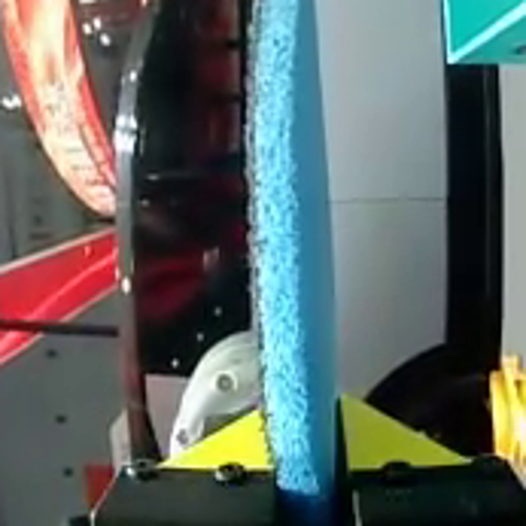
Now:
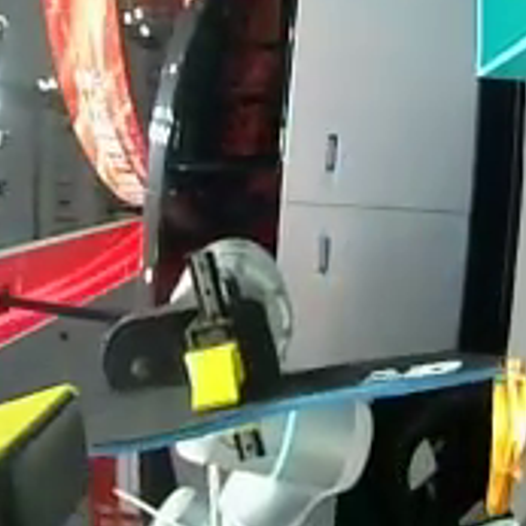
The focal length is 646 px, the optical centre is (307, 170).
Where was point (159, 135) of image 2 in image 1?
[125, 143]
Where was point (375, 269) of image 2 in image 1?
[356, 263]
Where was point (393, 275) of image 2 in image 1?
[375, 268]
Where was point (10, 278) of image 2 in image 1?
out of view
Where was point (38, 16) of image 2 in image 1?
out of view
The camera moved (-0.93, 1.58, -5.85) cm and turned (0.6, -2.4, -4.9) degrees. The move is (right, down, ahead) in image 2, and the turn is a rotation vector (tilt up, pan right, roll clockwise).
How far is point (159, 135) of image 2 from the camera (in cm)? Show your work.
In image 1: (125, 143)
Lens distortion: too large to triangulate
Estimated depth ~ 274.6 cm
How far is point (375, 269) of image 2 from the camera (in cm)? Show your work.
In image 1: (356, 263)
Lens distortion: small
With the camera's turn undone = (356, 263) rotated by (-0.6, 2.4, 4.9) degrees = (375, 275)
Shift in y = 275 - 269 = 6 px, too small to triangulate
Estimated depth ~ 266.3 cm
